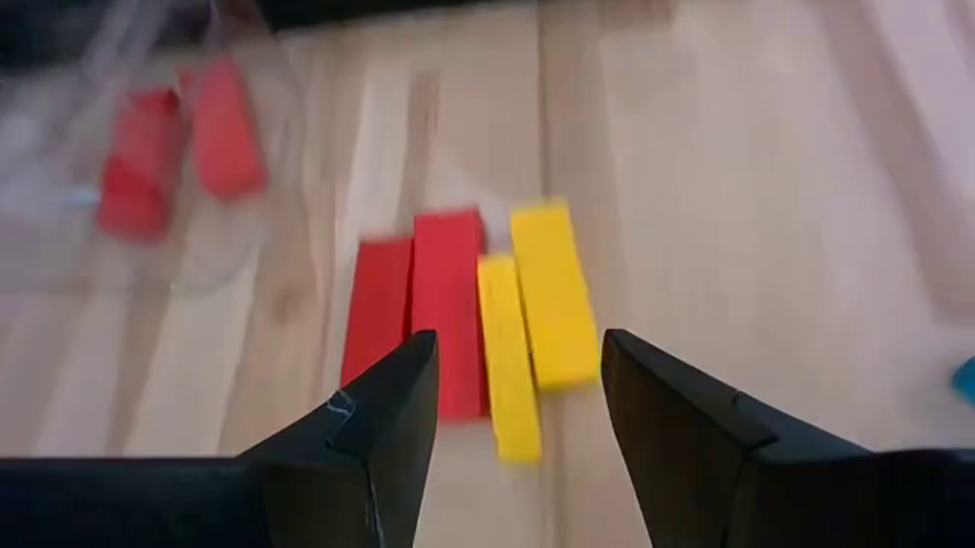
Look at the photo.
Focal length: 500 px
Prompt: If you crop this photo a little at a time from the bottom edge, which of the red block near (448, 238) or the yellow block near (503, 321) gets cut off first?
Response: The yellow block

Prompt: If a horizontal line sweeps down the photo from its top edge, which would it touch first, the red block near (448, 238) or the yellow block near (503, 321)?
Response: The red block

